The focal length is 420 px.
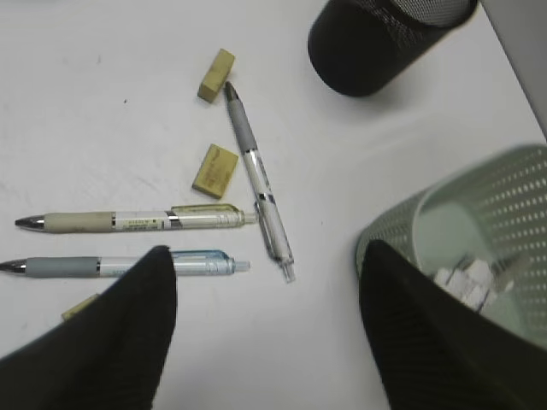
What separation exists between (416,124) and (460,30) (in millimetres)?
113

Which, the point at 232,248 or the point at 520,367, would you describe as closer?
the point at 520,367

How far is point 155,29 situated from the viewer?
30.3cm

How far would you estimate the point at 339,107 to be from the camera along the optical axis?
0.335 meters

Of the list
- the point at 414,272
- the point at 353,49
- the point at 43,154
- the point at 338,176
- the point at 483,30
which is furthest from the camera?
the point at 483,30

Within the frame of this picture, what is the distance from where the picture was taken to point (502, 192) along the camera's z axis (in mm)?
322

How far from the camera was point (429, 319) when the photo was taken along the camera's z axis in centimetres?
8.0

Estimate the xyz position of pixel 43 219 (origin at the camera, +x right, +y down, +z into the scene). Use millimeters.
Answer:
(-135, 18, 247)

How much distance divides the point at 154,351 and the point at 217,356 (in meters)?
0.181

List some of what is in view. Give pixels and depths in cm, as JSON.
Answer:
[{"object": "waste paper", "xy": [466, 277], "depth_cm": 31.1}]

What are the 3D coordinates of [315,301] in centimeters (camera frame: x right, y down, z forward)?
(2.8, 8.0, 29.5)

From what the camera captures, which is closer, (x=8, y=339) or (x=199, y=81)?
(x=8, y=339)

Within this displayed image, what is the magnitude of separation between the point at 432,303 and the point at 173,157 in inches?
9.01

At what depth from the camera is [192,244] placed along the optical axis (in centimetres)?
27.8

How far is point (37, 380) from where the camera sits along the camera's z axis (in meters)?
0.062

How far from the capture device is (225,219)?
27.9 cm

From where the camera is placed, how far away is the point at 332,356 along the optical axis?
290 mm

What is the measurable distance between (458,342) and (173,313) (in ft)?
0.242
